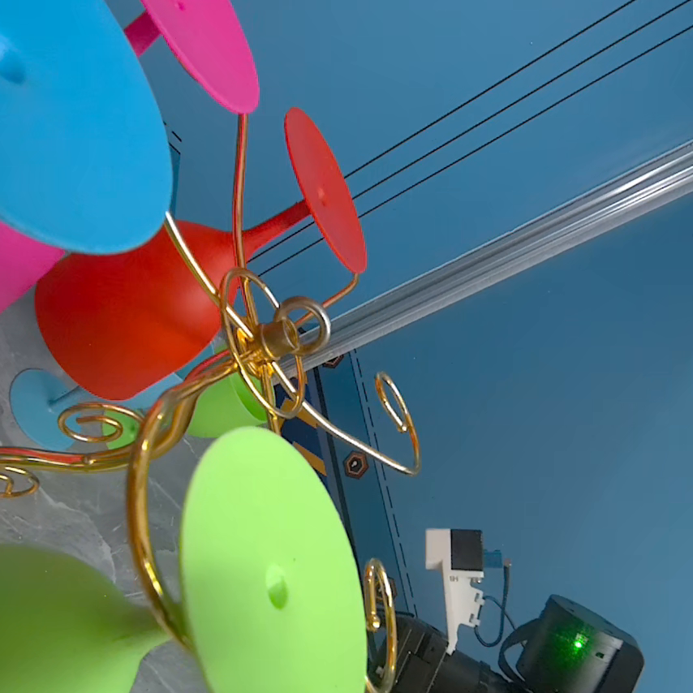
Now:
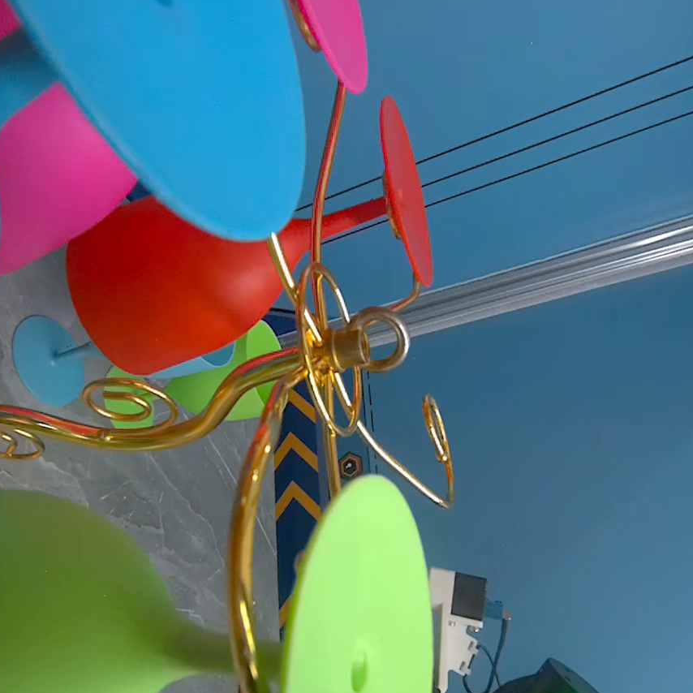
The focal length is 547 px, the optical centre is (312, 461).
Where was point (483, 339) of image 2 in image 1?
[466, 319]
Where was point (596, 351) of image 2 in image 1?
[578, 310]
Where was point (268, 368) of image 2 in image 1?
[213, 370]
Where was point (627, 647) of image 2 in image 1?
[651, 594]
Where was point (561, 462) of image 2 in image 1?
[560, 424]
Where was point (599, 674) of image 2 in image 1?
[627, 626]
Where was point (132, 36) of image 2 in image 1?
out of view
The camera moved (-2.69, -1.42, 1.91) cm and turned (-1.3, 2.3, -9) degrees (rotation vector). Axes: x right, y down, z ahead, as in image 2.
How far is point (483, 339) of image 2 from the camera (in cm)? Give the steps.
Same point in image 1: (466, 319)
Lens distortion: small, but non-square pixels can throw off triangulation
Depth ~ 86.1 cm
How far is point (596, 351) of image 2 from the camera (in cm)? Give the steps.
Same point in image 1: (578, 310)
Lens distortion: small, but non-square pixels can throw off triangulation
Depth ~ 78.7 cm
